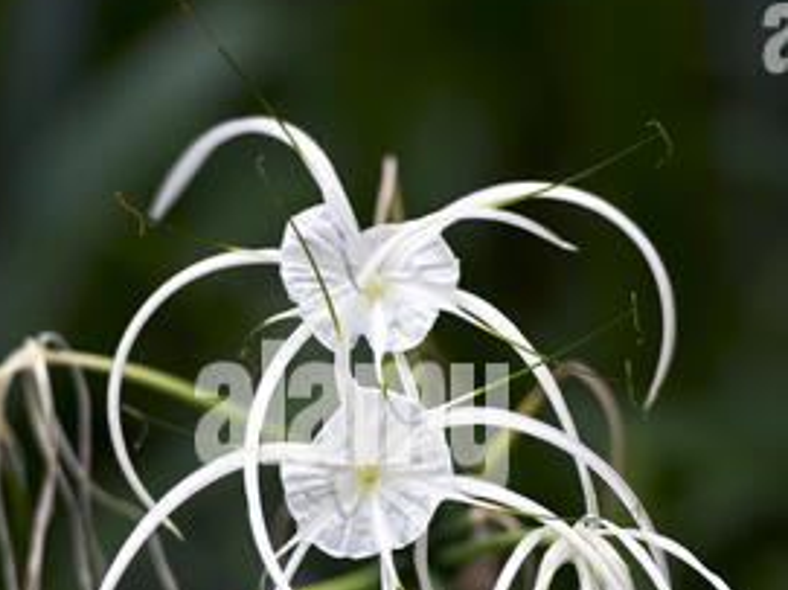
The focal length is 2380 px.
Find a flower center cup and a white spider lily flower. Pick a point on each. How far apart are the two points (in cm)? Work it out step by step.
Flower center cup: at (359, 289), depth ≈ 82.5 cm
White spider lily flower: at (353, 518), depth ≈ 81.1 cm
Offset across the image ≈ 7.9 cm
Depth offset = 82.5 − 81.1 = 1.4 cm
Total distance = √(offset across the image² + depth offset²) = √(7.9² + 1.4²) = 8.0 cm
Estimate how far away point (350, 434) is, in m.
0.807
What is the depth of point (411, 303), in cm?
82.7
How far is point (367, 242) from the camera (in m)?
0.829
